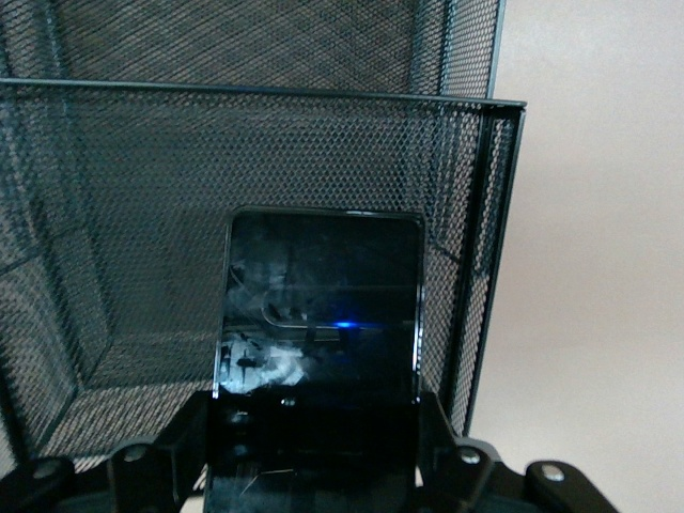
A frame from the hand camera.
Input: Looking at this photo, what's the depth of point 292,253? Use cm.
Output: Its depth is about 14.8 cm.
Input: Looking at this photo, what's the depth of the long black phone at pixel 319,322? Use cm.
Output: Its depth is about 14.6 cm.
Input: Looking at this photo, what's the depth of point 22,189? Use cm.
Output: Its depth is about 22.3 cm.
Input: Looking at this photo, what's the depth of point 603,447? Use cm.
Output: Its depth is about 49.4 cm.
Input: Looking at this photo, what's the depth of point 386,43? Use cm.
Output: Its depth is about 29.9 cm.
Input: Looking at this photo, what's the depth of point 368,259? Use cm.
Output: Its depth is about 14.8 cm.
